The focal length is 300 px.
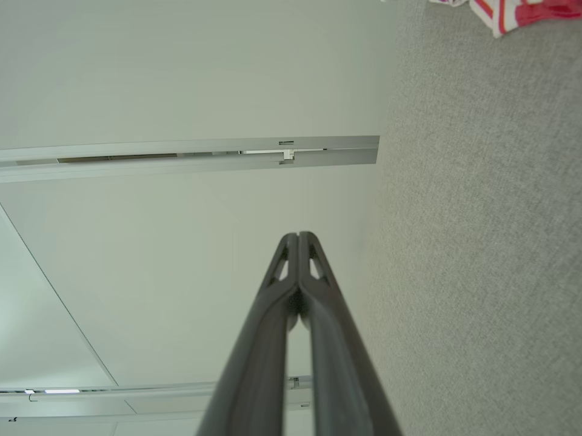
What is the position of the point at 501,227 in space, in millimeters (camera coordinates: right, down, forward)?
(123, 6, 174)

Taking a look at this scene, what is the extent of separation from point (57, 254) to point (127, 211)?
28.5cm

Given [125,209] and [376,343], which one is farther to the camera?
[125,209]

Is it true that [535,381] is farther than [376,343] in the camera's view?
No

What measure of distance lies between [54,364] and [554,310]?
1.512m

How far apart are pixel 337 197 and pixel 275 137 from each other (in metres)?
0.234

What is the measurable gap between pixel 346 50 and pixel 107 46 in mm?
483

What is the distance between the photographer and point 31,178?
2.347ft

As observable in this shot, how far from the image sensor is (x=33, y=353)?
1071 millimetres

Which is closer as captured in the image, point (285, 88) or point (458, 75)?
point (458, 75)

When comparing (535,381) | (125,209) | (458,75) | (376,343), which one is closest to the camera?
(535,381)

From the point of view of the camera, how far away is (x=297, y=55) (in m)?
0.606

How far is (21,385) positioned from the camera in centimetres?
119.0

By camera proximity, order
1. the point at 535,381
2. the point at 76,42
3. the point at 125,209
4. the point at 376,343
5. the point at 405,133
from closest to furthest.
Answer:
the point at 535,381, the point at 405,133, the point at 376,343, the point at 76,42, the point at 125,209

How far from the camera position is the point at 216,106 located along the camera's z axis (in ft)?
2.157

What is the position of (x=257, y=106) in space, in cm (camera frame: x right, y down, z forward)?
(-7.3, -24.8, 66.0)

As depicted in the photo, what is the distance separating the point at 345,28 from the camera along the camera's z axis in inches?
22.90

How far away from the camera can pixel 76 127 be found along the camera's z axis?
26.30 inches

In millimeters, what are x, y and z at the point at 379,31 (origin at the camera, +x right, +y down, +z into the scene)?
(175, -372, 586)

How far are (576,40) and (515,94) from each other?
3.7 centimetres

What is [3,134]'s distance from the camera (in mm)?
667

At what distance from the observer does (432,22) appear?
0.240m

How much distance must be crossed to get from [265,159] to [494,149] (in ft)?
1.971
